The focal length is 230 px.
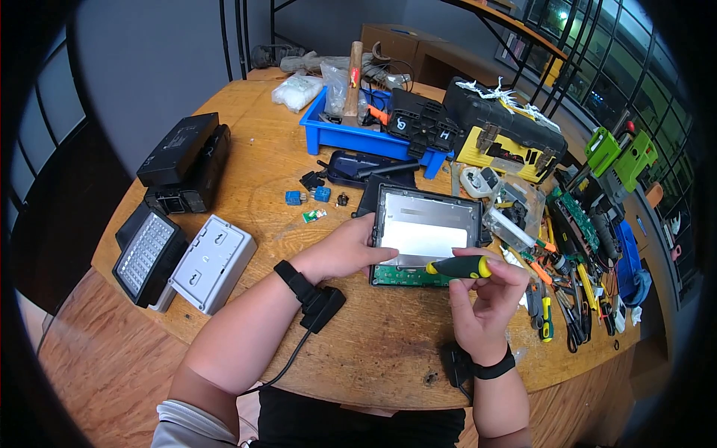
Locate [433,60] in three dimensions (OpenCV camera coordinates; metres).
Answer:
(0.608, -1.259, 1.468)

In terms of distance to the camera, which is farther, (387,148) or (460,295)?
(387,148)

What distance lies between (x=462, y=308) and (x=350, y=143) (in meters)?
0.370

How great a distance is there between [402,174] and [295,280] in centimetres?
29.3

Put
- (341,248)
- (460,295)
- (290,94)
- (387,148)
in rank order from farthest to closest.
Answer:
1. (290,94)
2. (387,148)
3. (341,248)
4. (460,295)

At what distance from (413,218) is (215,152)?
38.1cm

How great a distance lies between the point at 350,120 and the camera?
431 millimetres

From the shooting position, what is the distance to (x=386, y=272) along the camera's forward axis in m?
0.329

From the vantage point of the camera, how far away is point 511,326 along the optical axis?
0.309 m

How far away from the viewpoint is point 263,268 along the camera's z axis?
331 mm

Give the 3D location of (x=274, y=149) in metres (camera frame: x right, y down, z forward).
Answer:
(-0.183, -0.147, 0.470)

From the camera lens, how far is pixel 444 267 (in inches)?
9.39

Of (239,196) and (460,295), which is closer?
(460,295)

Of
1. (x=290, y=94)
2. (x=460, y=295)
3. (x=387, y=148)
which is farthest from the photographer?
(x=290, y=94)

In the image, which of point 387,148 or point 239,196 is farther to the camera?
point 387,148

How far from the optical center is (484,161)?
0.500 m

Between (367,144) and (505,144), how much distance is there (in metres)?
0.333

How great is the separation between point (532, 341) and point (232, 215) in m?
0.611

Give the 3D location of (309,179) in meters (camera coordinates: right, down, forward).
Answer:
(-0.092, -0.071, 0.434)

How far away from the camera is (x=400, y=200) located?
1.137 ft

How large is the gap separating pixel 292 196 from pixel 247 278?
158mm

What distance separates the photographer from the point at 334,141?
0.454 m

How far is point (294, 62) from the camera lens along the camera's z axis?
783 millimetres
